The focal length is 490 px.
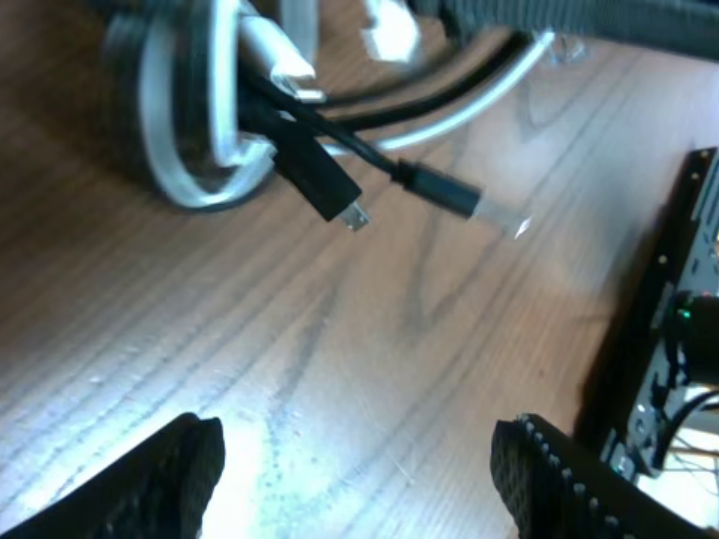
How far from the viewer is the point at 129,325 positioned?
146 mm

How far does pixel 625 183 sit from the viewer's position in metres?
0.363

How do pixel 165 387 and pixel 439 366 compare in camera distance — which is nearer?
pixel 165 387

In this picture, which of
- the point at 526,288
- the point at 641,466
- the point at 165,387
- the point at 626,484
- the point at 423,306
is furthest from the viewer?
the point at 641,466

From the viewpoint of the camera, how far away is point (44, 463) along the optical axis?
0.433 ft

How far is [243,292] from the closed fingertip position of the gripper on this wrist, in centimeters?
8.8

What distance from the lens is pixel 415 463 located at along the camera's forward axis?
222 mm

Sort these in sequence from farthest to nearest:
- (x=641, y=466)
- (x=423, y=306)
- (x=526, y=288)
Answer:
(x=641, y=466)
(x=526, y=288)
(x=423, y=306)

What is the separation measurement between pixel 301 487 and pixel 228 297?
0.258 ft

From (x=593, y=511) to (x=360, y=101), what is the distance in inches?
6.89

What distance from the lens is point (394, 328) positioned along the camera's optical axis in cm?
21.4

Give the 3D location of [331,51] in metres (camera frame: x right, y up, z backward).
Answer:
(-0.011, 0.087, -0.194)

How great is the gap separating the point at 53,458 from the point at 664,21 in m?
0.174

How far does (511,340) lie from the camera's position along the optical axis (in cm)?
26.9

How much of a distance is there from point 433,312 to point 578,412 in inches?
6.15

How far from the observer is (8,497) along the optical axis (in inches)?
5.00

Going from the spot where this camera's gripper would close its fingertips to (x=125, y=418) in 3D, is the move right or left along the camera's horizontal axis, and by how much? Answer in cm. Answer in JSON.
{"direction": "left", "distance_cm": 7.0}

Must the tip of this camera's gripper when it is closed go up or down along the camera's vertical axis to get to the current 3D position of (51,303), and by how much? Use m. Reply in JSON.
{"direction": "up", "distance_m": 0.025}

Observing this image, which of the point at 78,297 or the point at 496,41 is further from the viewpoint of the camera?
the point at 496,41

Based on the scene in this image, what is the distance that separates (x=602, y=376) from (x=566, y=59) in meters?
0.214

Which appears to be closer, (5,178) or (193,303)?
(5,178)

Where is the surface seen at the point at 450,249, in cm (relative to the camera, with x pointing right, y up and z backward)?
(4.4, 1.0, -23.7)

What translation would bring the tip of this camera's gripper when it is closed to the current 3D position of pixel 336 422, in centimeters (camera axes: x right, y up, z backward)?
(-0.9, -2.7, -9.9)

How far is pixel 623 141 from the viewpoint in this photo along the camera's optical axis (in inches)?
14.31

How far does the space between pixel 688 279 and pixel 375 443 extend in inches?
11.60

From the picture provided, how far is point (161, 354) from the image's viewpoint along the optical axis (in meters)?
0.152

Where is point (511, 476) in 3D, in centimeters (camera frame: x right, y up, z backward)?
(3.1, -4.2, -9.7)
